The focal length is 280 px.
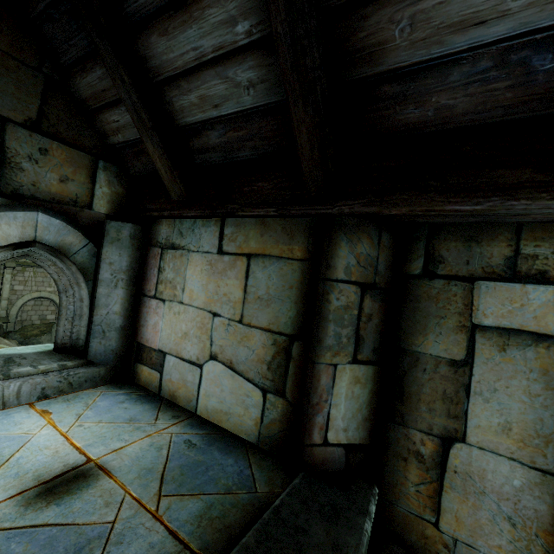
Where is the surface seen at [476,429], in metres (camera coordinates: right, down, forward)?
(1.02, 0.78, 1.41)

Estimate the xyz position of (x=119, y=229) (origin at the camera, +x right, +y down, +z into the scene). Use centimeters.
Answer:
(-137, -41, 240)

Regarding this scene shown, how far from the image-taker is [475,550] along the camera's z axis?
1.37 metres

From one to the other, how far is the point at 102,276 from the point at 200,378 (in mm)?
1236

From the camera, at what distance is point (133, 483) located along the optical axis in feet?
4.39

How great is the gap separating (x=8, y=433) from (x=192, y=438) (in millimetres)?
1022

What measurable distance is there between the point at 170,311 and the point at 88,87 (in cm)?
180

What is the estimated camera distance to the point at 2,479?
4.15 feet

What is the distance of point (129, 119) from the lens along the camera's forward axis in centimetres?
211

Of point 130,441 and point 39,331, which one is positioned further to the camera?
point 39,331

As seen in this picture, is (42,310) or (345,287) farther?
(42,310)

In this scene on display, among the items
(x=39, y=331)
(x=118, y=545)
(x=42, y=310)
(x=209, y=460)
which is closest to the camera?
(x=118, y=545)

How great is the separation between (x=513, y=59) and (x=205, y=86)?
1.49m

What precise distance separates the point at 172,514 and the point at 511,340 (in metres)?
1.77

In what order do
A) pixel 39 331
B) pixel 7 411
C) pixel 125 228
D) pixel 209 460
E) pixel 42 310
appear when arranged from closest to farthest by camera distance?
1. pixel 209 460
2. pixel 7 411
3. pixel 125 228
4. pixel 39 331
5. pixel 42 310

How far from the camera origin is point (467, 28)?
3.41ft

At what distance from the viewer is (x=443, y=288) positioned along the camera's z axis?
5.03 ft

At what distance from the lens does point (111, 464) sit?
144cm

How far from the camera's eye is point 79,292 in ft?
7.88

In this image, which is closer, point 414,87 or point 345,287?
point 414,87

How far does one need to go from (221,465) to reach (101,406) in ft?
3.48

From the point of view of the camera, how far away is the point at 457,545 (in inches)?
55.6

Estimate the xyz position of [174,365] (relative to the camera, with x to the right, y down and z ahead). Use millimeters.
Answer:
(-825, 714, 2229)
